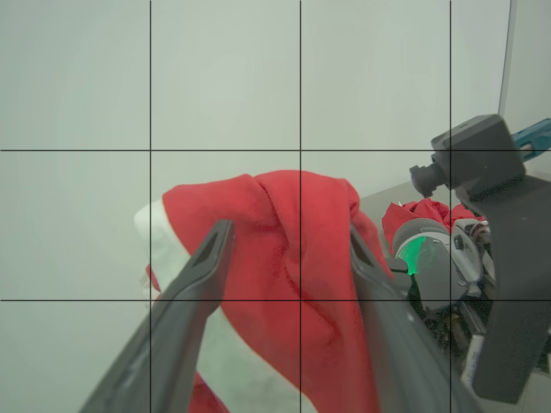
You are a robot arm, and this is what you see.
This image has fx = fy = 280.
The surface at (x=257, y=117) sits 26.2 inches from the camera.
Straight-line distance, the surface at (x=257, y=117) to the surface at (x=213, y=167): 6.2 inches.
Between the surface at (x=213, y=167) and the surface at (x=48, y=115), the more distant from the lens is the surface at (x=213, y=167).
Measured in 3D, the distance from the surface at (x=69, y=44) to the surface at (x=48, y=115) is 4.5 inches.
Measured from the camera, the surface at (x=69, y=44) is 17.3 inches away.
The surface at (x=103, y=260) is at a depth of 21.3 inches.
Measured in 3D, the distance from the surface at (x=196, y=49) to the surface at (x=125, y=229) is 14.9 inches.
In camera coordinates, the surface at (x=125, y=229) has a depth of 21.8 inches.
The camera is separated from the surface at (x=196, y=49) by 21.6 inches.
